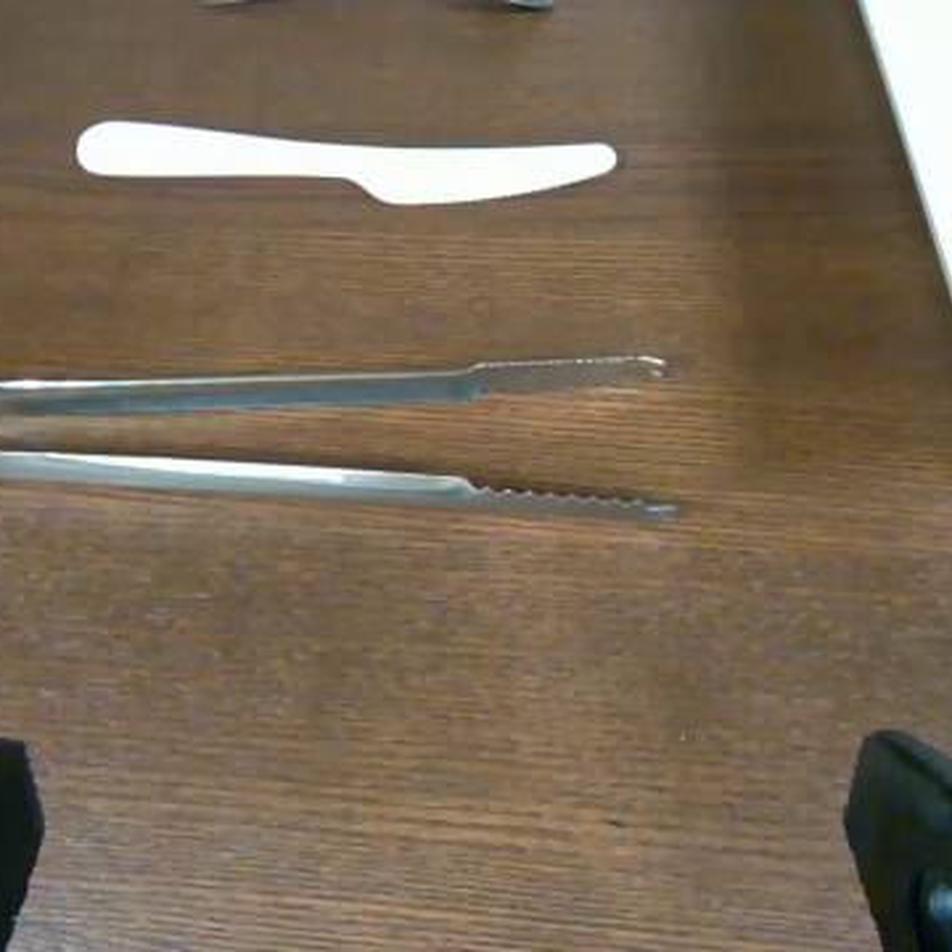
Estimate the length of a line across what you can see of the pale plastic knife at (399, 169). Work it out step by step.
Real size ≈ 17.1 cm
Endpoints: (77, 154), (589, 178)
Apparent size = √((589 − 77)² + (178 − 154)²) = 513 px
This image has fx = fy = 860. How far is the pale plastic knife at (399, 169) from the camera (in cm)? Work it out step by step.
Depth = focal length × real size ÷ apparent size = 860 × 17.1 ÷ 513 = 28.7 cm
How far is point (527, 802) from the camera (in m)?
0.183
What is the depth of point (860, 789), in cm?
9.5
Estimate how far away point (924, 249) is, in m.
0.235
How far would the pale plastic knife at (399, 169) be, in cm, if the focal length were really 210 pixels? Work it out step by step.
Depth = focal length × real size ÷ apparent size = 210 × 17.1 ÷ 513 = 7.0 cm
